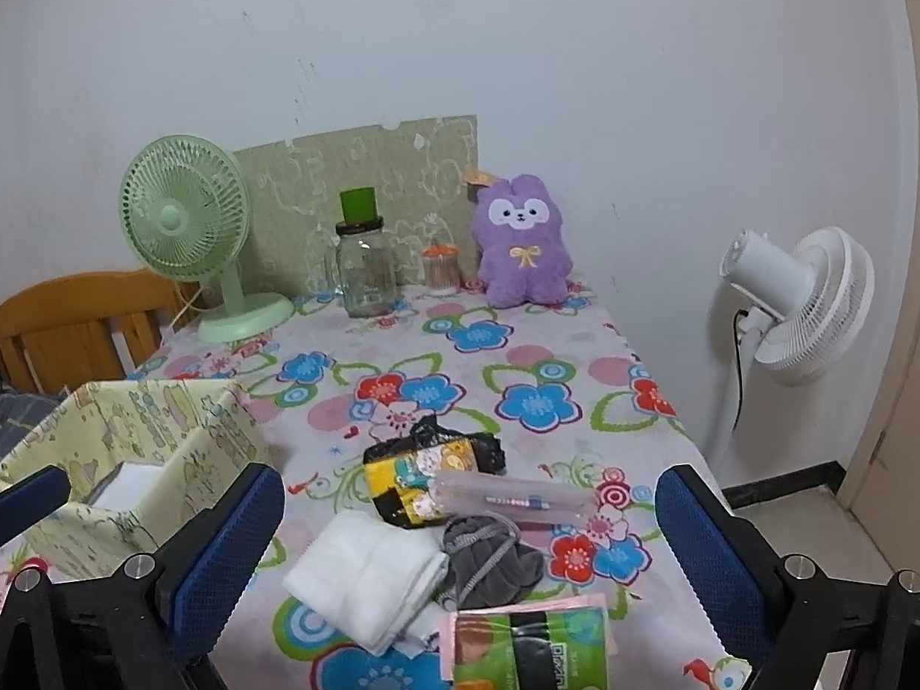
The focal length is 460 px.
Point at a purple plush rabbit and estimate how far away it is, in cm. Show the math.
Pixel: (516, 223)
Opposite edges: (482, 248), (560, 236)
Size in the image = √((560 − 482)² + (248 − 236)²) = 79 px
Actual size ≈ 11.7 cm
Depth = focal length × actual size / size in the image = 460 × 11.7 / 79 = 68.1 cm
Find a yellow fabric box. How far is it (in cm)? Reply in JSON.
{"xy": [106, 414], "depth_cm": 32.6}
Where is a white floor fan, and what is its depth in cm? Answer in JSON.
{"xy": [810, 296], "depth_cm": 57.6}
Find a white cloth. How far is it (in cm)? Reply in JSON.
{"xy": [367, 576], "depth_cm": 22.3}
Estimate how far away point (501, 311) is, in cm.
64.5
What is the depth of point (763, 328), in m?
0.656
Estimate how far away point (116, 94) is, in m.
0.607
